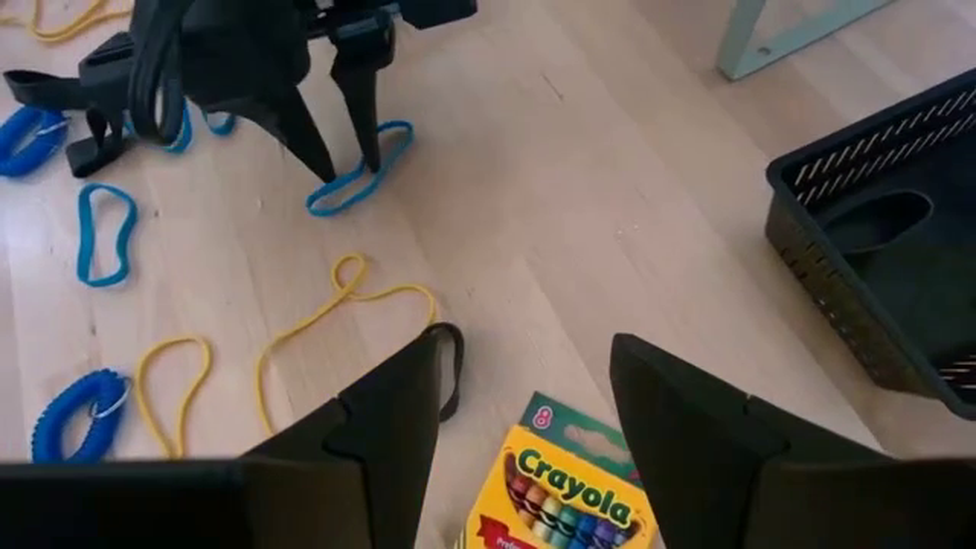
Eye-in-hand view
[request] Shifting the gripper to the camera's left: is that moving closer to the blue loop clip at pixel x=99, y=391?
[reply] yes
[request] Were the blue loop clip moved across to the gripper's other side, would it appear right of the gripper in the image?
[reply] yes
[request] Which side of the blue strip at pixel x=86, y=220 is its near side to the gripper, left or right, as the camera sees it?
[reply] right
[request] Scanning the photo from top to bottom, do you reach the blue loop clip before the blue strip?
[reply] no
